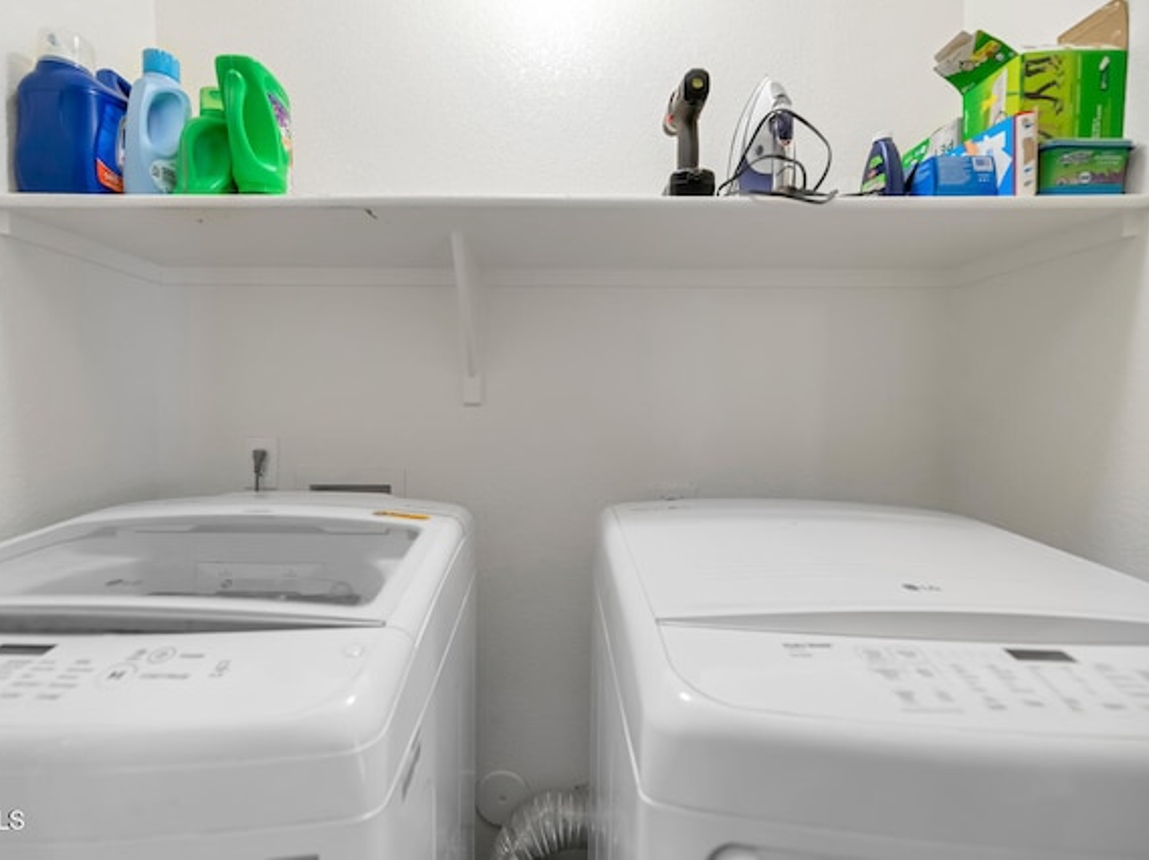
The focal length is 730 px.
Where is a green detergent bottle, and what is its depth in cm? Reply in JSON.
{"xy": [255, 124], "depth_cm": 127.6}
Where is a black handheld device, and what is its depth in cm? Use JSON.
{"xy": [687, 136], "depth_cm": 134.2}
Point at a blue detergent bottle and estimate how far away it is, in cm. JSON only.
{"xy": [67, 120], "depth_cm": 123.5}
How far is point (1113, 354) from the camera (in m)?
1.22
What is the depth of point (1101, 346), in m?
1.24
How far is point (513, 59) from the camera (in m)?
1.65
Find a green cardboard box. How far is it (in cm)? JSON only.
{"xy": [1055, 93], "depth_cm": 122.2}
